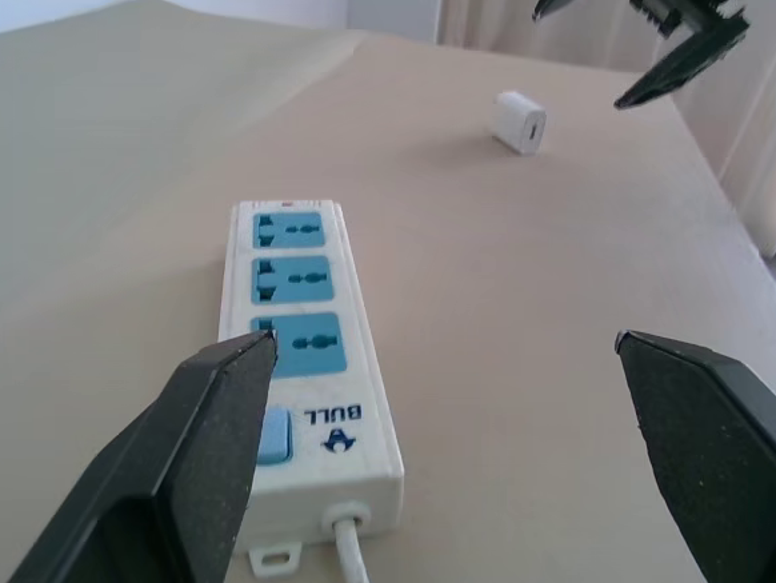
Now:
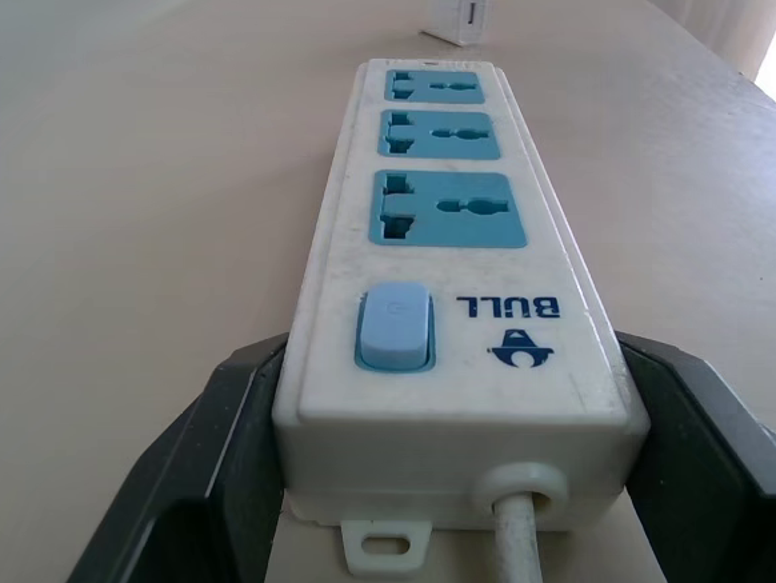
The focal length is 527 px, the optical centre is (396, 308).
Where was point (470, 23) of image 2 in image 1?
[530, 138]
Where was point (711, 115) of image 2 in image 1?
[693, 241]
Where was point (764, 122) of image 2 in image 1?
[732, 252]
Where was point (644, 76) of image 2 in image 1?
[655, 200]
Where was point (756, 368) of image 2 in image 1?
hidden
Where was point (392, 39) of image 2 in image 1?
[470, 140]
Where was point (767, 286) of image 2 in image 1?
hidden
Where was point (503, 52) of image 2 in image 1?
[552, 164]
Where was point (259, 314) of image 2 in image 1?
hidden
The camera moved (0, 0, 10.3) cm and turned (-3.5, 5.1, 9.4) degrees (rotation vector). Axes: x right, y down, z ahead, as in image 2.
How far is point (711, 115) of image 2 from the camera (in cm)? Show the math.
In image 1: (693, 241)
Lens distortion: small
With the camera's turn undone = (693, 241) rotated by (3.5, -5.1, -9.4) degrees = (621, 169)
Parallax in x = 621 - 711 = -90 px
Pixels from centre = 621 - 396 = 225 px
Depth = (focal length · move right - pixels from centre · move ahead) / parallax = (527 · 0 - 225 · 10.3) / (-90) = (0 - 2317.5) / (-90) = -2317.5 / (-90) = 25.8 cm
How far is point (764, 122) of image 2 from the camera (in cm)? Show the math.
In image 1: (732, 252)
Lens distortion: small
With the camera's turn undone = (732, 252) rotated by (3.5, -5.1, -9.4) degrees = (657, 174)
Parallax in x = 657 - 764 = -107 px
Pixels from centre = 657 - 396 = 261 px
Depth = (focal length · move right - pixels from centre · move ahead) / parallax = (527 · 0 - 261 · 10.3) / (-107) = (0 - 2688.3) / (-107) = -2688.3 / (-107) = 25.1 cm
